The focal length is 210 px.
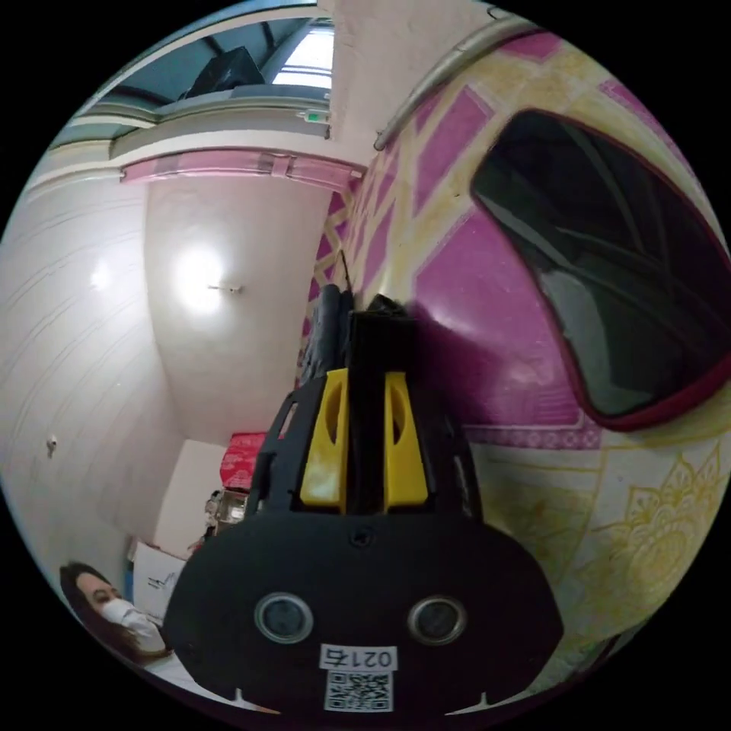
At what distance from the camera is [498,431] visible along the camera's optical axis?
0.440 ft

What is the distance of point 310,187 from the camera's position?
1.529m

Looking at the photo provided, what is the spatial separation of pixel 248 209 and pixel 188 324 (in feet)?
5.043

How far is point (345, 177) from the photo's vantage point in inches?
53.27

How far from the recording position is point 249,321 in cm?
225.3

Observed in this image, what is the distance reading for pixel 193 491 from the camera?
2603 millimetres

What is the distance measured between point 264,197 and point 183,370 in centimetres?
250.5

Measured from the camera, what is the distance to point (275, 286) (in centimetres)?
207.6

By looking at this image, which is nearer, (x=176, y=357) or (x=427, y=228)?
(x=427, y=228)

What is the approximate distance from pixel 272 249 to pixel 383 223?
1.851 metres

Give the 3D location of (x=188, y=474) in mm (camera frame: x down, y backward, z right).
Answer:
(1820, -2790, -3180)

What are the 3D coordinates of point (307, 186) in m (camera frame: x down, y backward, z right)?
(-1.689, -1.517, -0.557)

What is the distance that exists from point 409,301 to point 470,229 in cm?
13.6

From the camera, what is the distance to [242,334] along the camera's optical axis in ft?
7.661

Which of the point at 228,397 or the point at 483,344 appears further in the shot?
the point at 228,397

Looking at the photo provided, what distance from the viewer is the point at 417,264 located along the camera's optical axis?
0.286 meters

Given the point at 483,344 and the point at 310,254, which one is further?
the point at 310,254
